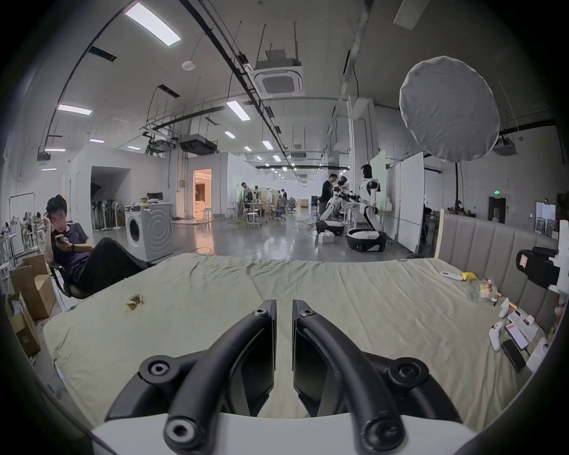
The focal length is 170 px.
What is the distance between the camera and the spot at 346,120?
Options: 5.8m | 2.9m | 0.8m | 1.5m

5.8m

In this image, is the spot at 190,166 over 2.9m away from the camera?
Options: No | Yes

Yes

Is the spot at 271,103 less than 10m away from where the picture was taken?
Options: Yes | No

Yes

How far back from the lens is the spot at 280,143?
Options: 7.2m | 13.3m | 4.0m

7.2m

